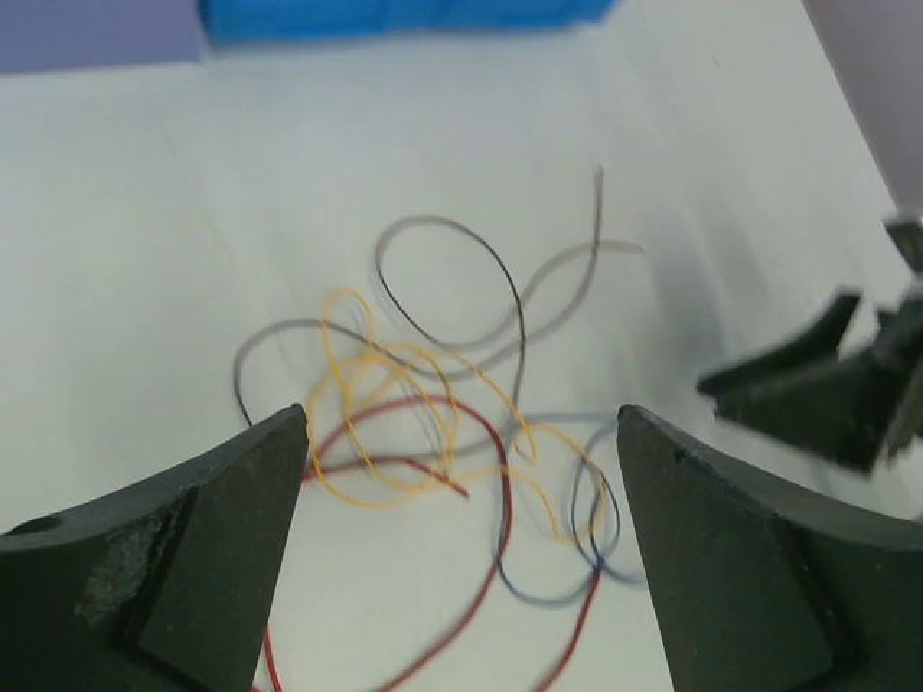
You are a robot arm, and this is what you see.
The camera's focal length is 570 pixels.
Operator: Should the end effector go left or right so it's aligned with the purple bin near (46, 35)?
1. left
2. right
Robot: 1. left
